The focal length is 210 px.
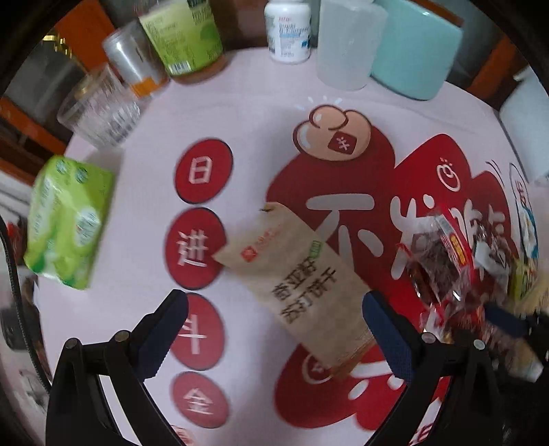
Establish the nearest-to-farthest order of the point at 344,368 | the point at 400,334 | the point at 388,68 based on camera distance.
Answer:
the point at 400,334 < the point at 344,368 < the point at 388,68

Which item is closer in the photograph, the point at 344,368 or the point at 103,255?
the point at 344,368

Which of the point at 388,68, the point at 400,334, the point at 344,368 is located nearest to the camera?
the point at 400,334

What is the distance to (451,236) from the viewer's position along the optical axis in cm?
13.2

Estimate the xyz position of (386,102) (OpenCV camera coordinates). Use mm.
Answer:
(118, -135, 164)

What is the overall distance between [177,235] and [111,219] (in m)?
0.08

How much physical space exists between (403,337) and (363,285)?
0.221 feet

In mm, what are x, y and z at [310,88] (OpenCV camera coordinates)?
(37, -143, 171)

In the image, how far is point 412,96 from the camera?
0.509 ft

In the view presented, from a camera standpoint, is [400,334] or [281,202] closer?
[400,334]

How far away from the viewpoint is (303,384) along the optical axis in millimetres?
119

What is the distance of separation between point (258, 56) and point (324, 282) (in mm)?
259

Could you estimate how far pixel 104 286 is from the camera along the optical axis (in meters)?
0.14

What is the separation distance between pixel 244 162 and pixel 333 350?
0.15m

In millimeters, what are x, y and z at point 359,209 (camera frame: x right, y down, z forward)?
(62, -16, 143)

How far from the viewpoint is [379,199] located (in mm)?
143

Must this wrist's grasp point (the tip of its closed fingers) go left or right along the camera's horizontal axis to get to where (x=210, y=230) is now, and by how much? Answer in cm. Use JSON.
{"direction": "left", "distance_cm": 4.5}

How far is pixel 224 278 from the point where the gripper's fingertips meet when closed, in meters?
0.03

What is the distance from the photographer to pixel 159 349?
0.234ft

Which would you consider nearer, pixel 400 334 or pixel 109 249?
pixel 400 334

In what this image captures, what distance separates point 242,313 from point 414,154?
19.4 centimetres

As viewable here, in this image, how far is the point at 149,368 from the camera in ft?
0.20

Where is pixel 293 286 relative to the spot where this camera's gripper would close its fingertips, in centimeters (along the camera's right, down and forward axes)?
(1.4, 0.1, 0.4)

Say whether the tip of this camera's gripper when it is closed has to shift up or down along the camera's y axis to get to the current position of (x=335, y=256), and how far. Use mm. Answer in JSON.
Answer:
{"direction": "up", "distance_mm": 19}

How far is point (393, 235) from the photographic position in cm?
13.7

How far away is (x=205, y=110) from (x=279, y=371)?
23.0cm

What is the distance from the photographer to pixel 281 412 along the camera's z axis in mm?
115
